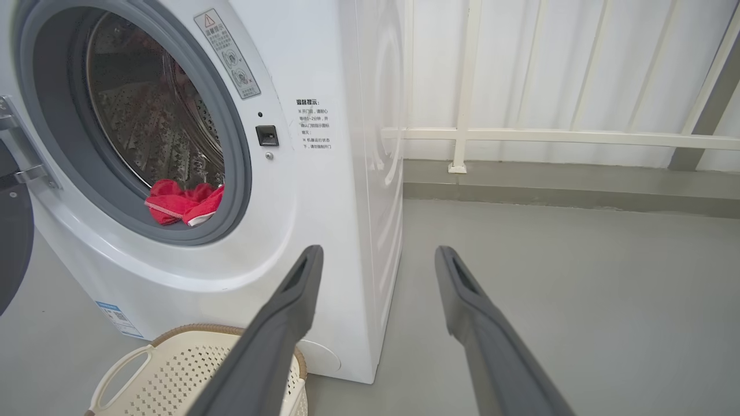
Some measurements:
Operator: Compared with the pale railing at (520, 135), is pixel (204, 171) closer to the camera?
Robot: yes
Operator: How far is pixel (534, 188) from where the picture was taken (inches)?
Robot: I'd estimate 41.8 inches.
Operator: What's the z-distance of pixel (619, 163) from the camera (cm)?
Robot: 118.0 centimeters, roughly.
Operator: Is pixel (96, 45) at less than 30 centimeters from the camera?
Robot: no
